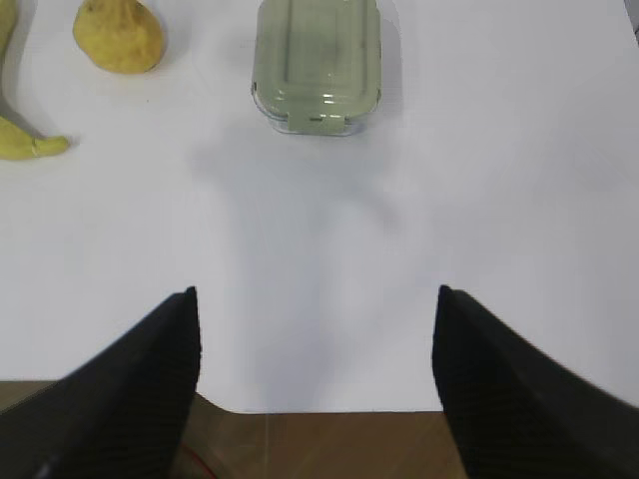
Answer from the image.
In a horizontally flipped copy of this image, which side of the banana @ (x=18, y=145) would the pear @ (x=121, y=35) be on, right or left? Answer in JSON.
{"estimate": "left"}

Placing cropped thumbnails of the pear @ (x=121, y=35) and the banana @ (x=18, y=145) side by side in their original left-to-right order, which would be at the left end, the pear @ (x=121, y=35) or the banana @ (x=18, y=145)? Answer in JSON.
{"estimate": "the banana"}

